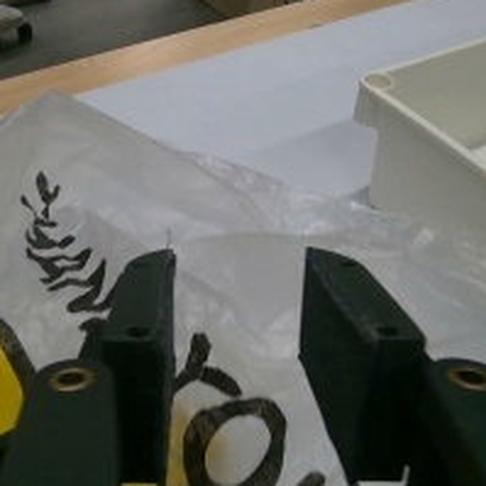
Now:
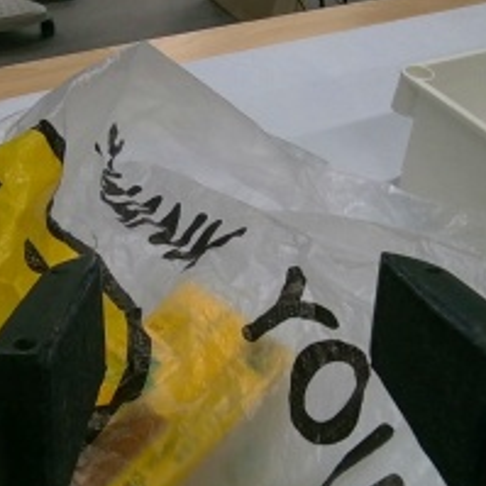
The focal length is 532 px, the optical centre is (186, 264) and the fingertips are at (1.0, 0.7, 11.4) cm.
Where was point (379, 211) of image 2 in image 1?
[342, 229]
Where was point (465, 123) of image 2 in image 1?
[422, 131]
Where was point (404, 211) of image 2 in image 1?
[367, 228]
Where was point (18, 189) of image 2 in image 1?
out of view
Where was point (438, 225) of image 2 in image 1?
[405, 241]
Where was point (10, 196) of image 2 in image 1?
out of view
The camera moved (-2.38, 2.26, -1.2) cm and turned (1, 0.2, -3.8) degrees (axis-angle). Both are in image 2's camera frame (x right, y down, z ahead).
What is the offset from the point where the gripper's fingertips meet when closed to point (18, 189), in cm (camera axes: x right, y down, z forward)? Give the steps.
Same point in image 1: out of view, so can't triangulate
Estimated depth: about 15.2 cm
Right of the camera = (x - centre x) * depth / focal length = (18 - 186) * 15.2 / 532 = -4.8 cm
Down from the camera = (y - centre y) * depth / focal length = (189 - 264) * 15.2 / 532 = -2.1 cm
From the fingertips = (right, down, depth) - fingertips = (-4.8, -2.1, 15.2) - (1.0, 0.7, 11.4) = (-5.8, -2.8, 3.8) cm
Would the fingertips close on that exact spot? no
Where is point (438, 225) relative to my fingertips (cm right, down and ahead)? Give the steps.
Same point in image 1: (405, 241)
Lens distortion: small
With the camera's turn undone = (405, 241) rotated by (-1, -0.2, 3.8) degrees = (403, 265)
Shift in y = 265 - 225 = 40 px
Pixels from centre = 265 - 264 = 1 px
Depth = (focal length * move down - pixels from centre * move ahead) / shift = (532 * 2.26 - 1 * (-1.2)) / 40 = (1202.32 - (-1.2)) / 40 = 1203.52 / 40 = 30.1 cm
Right of the camera = (x - centre x) * depth / focal length = (438 - 186) * 30.1 / 532 = 14.3 cm
Down from the camera = (y - centre y) * depth / focal length = (225 - 264) * 30.1 / 532 = -2.2 cm
From the fingertips = (right, down, depth) - fingertips = (14.3, -2.2, 30.1) - (1.0, 0.7, 11.4) = (13.3, -2.9, 18.7) cm
Would the fingertips close on that exact spot? no
